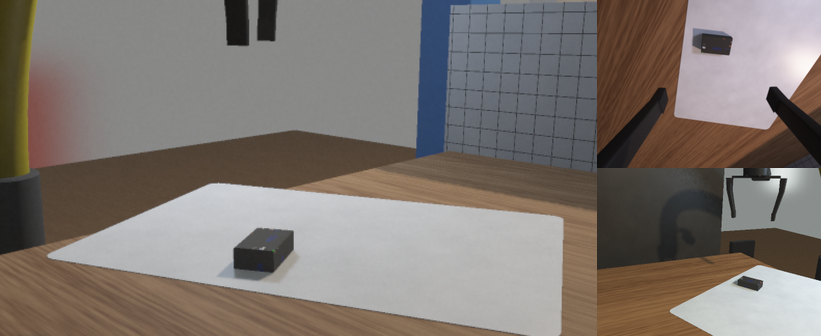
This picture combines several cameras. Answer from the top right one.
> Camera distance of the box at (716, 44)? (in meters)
0.291 m
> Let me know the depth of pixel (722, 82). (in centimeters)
36.9 cm
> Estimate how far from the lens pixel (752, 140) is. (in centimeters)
51.5 cm
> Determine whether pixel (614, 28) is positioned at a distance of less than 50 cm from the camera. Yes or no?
yes
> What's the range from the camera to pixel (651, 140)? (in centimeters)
50.0 cm
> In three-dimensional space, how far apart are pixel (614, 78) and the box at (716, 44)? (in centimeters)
28.0 cm
